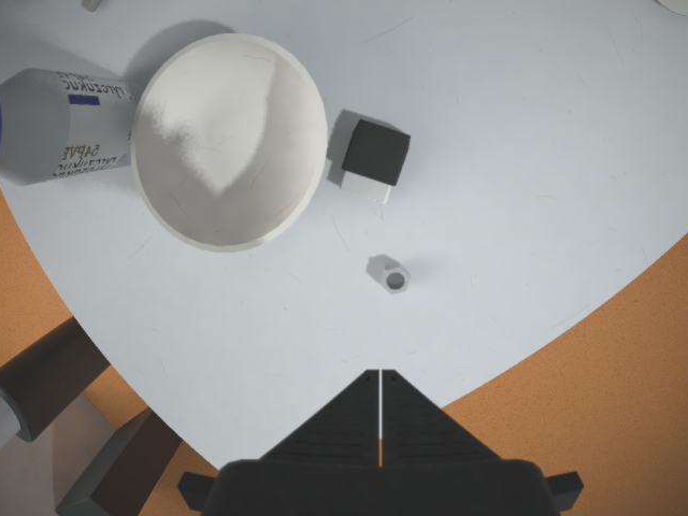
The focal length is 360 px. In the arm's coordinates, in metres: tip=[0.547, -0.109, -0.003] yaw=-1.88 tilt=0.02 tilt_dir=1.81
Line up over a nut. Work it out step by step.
Nut: pixel (395, 287)
Going straight down, the gripper lands at: (382, 296)
Error right in the picture: about 0.005 m
Error up in the picture: about 0.007 m
Picture right, in the arm's axes = (cos(yaw), sin(yaw)) = (cos(-1.88), sin(-1.88)) = (-0.304, -0.953)
Picture up, in the arm's axes = (-sin(yaw), cos(yaw)) = (0.953, -0.304)
Move = error right * picture right + error up * picture up = 0.005 * (-0.304, -0.953) + 0.007 * (0.953, -0.304) = (0.005, -0.007) m
New position = tip + move = (0.547, -0.109) + (0.005, -0.007) = (0.552, -0.116) m
Length of the move = sqrt(0.005^2 + (-0.007)^2) = 0.009 m
Already lined up (within 0.02 m)? 0.009 < 0.02, so yes
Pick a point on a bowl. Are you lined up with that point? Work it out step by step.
Bowl: pixel (229, 142)
Going straight down, the gripper lands at: (382, 296)
Error right in the picture: about -0.074 m
Error up in the picture: about 0.079 m
Picture right, in the arm's axes = (cos(yaw), sin(yaw)) = (cos(-1.88), sin(-1.88)) = (-0.304, -0.953)
Picture up, in the arm's axes = (-sin(yaw), cos(yaw)) = (0.953, -0.304)
Move = error right * picture right + error up * picture up = -0.074 * (-0.304, -0.953) + 0.079 * (0.953, -0.304) = (0.098, 0.047) m
New position = tip + move = (0.547, -0.109) + (0.098, 0.047) = (0.645, -0.062) m
Length of the move = sqrt(0.098^2 + 0.047^2) = 0.109 m
Lined up (within 0.02 m)? 0.109 >= 0.02, so no
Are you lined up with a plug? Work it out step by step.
Plug: pixel (373, 160)
Going straight down, the gripper lands at: (382, 296)
Error right in the picture: about -0.005 m
Error up in the picture: about 0.068 m
Picture right, in the arm's axes = (cos(yaw), sin(yaw)) = (cos(-1.88), sin(-1.88)) = (-0.304, -0.953)
Picture up, in the arm's axes = (-sin(yaw), cos(yaw)) = (0.953, -0.304)
Move = error right * picture right + error up * picture up = -0.005 * (-0.304, -0.953) + 0.068 * (0.953, -0.304) = (0.066, -0.016) m
New position = tip + move = (0.547, -0.109) + (0.066, -0.016) = (0.613, -0.125) m
Length of the move = sqrt(0.066^2 + (-0.016)^2) = 0.068 m
Lined up (within 0.02 m)? 0.068 >= 0.02, so no
